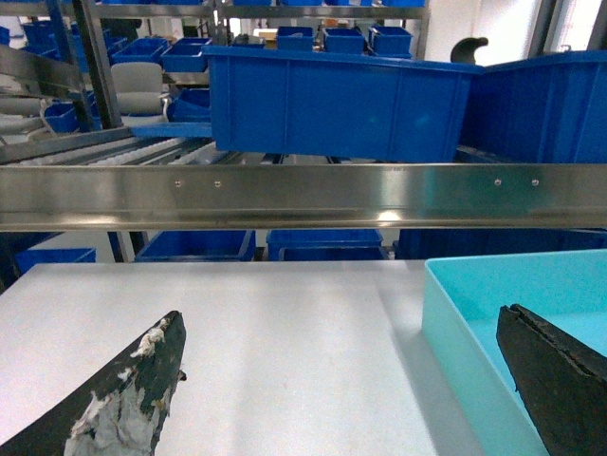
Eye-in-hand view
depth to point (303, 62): 63.8 centimetres
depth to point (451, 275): 47.2 centimetres
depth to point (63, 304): 55.7 centimetres
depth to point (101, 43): 110.7 centimetres
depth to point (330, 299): 55.9 centimetres
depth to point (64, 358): 46.2 centimetres
